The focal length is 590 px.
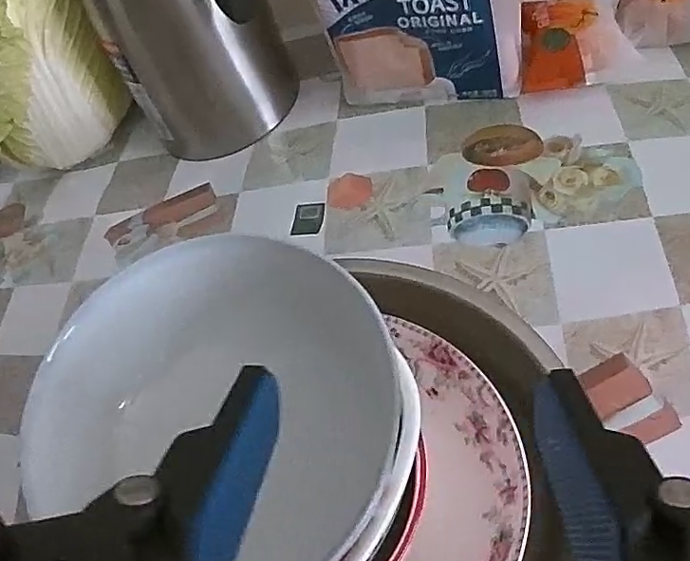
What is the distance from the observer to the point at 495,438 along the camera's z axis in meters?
0.223

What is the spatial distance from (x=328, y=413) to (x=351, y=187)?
0.251 m

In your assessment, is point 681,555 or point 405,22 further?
point 405,22

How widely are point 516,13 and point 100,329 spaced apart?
322 millimetres

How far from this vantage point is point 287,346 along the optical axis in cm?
17.3

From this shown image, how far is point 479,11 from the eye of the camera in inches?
12.83

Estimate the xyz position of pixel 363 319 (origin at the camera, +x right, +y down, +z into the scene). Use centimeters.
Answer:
(0.5, 1.0, 15.3)

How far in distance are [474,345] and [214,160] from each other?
10.89 inches

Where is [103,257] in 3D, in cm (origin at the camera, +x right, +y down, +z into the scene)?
(-18.2, -1.4, 41.2)

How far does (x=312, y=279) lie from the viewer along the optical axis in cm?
16.6

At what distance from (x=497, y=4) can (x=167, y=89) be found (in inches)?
9.32

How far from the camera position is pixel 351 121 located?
1.374ft

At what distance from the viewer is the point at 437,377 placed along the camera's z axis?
253mm

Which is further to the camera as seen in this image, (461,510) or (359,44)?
(359,44)

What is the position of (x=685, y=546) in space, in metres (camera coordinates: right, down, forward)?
(0.043, 0.036, 0.061)

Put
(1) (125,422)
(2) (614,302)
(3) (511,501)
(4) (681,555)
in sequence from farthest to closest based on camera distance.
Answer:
(2) (614,302) > (3) (511,501) > (1) (125,422) > (4) (681,555)

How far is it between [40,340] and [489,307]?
0.320 m

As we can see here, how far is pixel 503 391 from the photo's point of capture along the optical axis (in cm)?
22.9

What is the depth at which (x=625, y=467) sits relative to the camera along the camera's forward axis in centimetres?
7.9

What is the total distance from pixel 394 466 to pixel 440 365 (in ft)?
0.404

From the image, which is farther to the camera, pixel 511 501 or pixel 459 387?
pixel 459 387

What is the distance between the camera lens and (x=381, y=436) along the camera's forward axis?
0.132 m

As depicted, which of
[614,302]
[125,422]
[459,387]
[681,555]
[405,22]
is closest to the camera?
[681,555]
